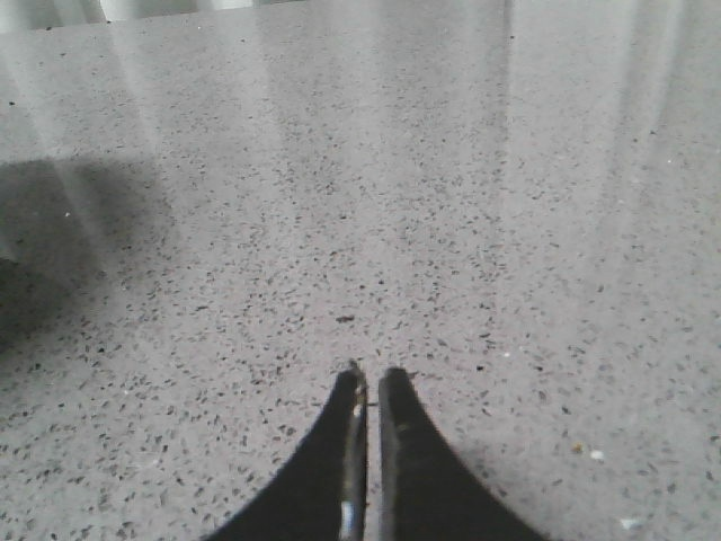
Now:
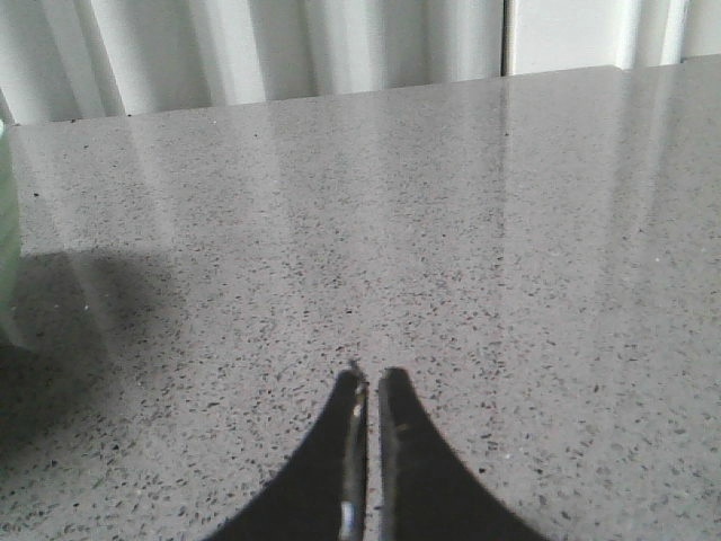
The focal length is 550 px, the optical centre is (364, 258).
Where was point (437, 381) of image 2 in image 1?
[435, 283]
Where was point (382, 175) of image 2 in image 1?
[378, 80]
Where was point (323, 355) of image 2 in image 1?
[316, 260]
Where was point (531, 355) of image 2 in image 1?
[533, 257]
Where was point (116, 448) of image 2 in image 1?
[102, 350]
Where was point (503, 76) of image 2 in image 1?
out of view
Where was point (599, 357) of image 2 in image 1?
[605, 258]
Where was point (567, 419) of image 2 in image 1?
[569, 319]
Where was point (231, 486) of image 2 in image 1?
[221, 385]
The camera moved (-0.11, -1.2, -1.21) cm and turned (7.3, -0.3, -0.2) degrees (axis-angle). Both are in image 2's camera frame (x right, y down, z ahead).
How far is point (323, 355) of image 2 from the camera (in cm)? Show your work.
In image 1: (316, 260)
Lens distortion: small
With the camera's turn undone = (316, 260) rotated by (-7.3, 0.3, 0.2) degrees = (318, 330)
Parallax in y = 330 - 355 = -25 px
Pixels from centre = 330 - 258 = 72 px
Depth = (focal length * move down - pixels from centre * move ahead) / parallax = (550 * (-1.2) - 72 * (-1.21)) / (-25) = (-660 - (-87.12)) / (-25) = -572.88 / (-25) = 22.9 cm
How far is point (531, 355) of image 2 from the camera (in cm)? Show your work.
In image 1: (533, 257)
Lens distortion: small
With the camera's turn undone = (533, 257) rotated by (-7.3, 0.3, 0.2) degrees = (537, 328)
Parallax in y = 328 - 355 = -27 px
Pixels from centre = 328 - 258 = 70 px
Depth = (focal length * move down - pixels from centre * move ahead) / parallax = (550 * (-1.2) - 70 * (-1.21)) / (-27) = (-660 - (-84.7)) / (-27) = -575.3 / (-27) = 21.3 cm
